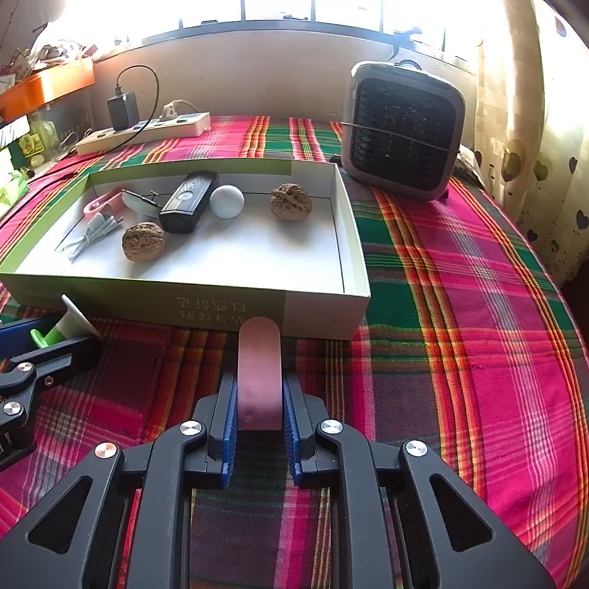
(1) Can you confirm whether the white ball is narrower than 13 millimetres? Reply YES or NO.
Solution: NO
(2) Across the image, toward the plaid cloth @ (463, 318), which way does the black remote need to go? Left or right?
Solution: right
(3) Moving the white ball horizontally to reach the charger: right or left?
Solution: left
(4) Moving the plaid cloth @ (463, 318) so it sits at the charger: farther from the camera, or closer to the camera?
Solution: farther
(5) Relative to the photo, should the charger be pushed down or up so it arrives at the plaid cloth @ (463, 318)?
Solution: down
